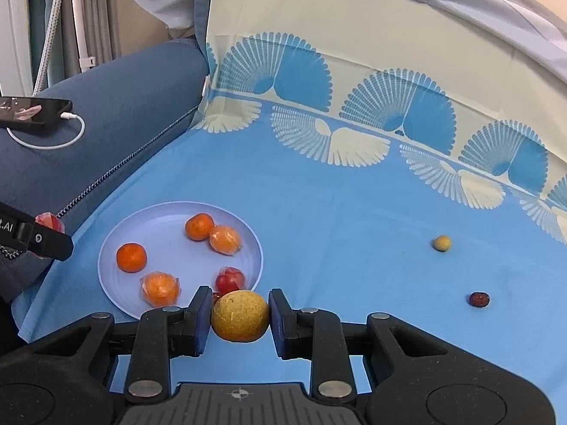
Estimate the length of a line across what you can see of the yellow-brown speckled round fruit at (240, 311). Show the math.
Actual size ≈ 2.2 cm
Edge pixels: (240, 290), (240, 342)
Apparent size = 342 - 290 = 52 px
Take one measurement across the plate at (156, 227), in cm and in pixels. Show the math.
Actual size ≈ 19.9 cm
Edge pixels: (98, 274), (254, 234)
Apparent size = √((254 - 98)² + (274 - 234)²) = 161 px
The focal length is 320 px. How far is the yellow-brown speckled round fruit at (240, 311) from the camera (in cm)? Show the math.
Depth = focal length × actual size / apparent size = 320 × 2.2 / 52 = 13.5 cm
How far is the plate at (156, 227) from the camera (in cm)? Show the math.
Depth = focal length × actual size / apparent size = 320 × 19.9 / 161 = 39.6 cm
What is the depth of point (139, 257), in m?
0.36
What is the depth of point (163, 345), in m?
0.07
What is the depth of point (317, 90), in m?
0.66
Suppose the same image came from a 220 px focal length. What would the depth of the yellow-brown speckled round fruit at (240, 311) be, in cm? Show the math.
Depth = focal length × actual size / apparent size = 220 × 2.2 / 52 = 9.3 cm
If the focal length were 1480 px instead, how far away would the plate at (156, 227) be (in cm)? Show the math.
Depth = focal length × actual size / apparent size = 1480 × 19.9 / 161 = 182.9 cm
